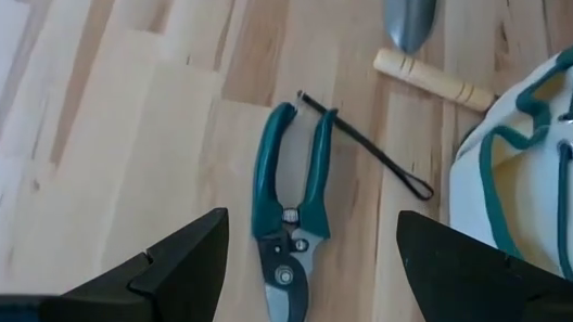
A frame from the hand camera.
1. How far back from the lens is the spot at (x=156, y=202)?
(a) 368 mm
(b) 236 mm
(b) 236 mm
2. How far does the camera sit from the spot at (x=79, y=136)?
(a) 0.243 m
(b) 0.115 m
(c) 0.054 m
(a) 0.243 m
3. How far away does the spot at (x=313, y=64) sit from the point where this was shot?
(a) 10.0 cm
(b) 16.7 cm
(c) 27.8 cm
(c) 27.8 cm
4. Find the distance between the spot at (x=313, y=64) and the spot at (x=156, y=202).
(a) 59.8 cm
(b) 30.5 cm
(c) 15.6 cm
(c) 15.6 cm
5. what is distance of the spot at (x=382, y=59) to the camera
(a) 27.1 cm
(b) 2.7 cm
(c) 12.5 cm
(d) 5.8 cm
(a) 27.1 cm
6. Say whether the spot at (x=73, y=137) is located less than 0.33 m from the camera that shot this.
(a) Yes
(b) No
(a) Yes
